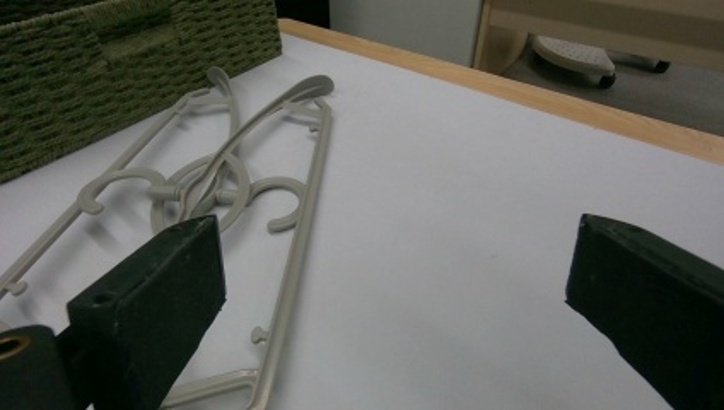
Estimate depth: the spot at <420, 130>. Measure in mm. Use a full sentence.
The spot at <420, 130> lies at roughly 393 mm from the camera.
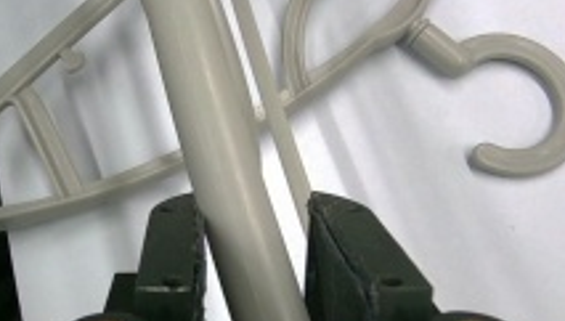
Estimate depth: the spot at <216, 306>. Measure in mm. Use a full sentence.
The spot at <216, 306> lies at roughly 216 mm from the camera.
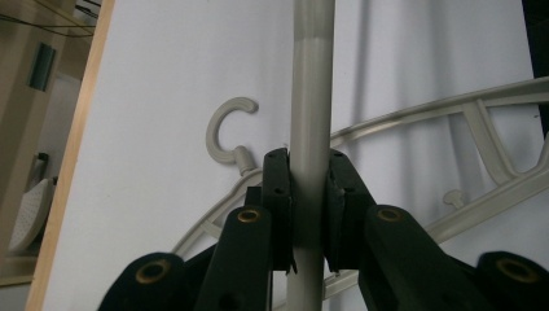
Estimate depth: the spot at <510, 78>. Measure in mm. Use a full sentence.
The spot at <510, 78> lies at roughly 162 mm from the camera.
